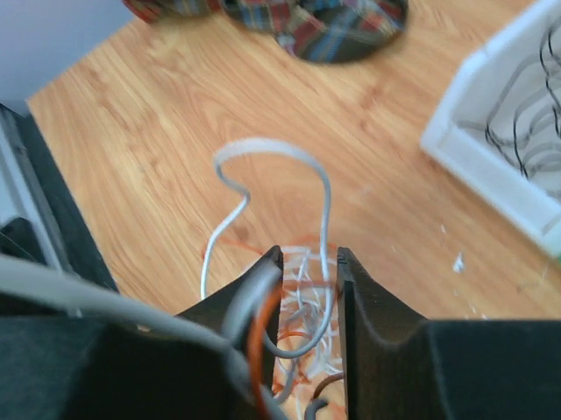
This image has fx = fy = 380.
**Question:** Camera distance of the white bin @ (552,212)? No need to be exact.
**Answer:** About 227 mm from the camera.

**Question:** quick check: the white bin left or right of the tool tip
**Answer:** That's right.

